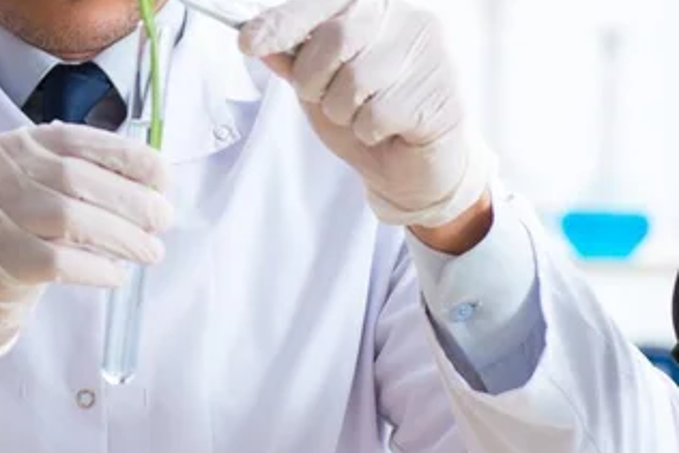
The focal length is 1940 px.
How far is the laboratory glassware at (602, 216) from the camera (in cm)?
298.2
